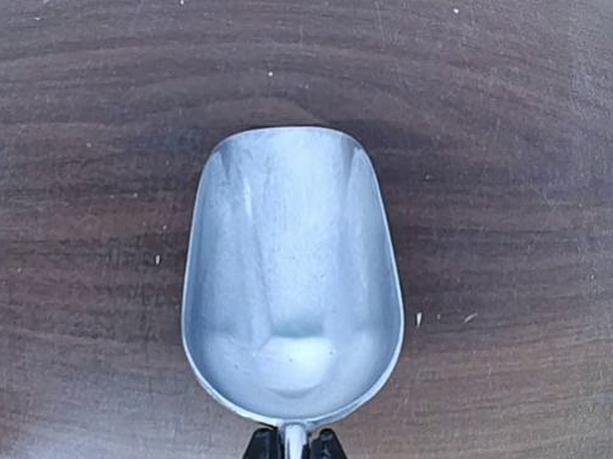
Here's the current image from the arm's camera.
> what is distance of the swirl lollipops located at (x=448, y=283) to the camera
This photo doesn't show any swirl lollipops.
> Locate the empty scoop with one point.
(x=292, y=275)
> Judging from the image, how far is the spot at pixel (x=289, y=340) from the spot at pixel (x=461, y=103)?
13 centimeters
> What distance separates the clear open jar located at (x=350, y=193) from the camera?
This photo doesn't show any clear open jar.
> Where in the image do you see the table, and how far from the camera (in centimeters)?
(x=528, y=79), 18 centimeters
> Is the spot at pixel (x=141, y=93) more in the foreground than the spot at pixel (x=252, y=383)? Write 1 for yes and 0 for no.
0
